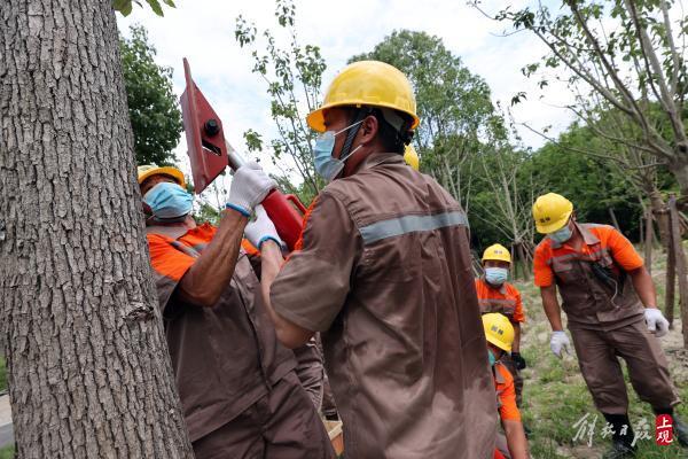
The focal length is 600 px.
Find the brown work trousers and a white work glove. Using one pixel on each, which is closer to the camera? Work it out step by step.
Brown work trousers: at (610, 367), depth: about 316.0 cm
White work glove: at (249, 188), depth: about 167.3 cm
Depths: 167.3 < 316.0
Closer to the camera: white work glove
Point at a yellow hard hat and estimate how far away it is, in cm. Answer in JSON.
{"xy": [367, 91], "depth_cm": 154.7}
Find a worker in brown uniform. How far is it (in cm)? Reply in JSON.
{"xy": [387, 285], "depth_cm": 132.7}
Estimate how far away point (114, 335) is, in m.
1.308
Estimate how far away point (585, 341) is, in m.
3.249
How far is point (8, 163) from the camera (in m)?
1.294
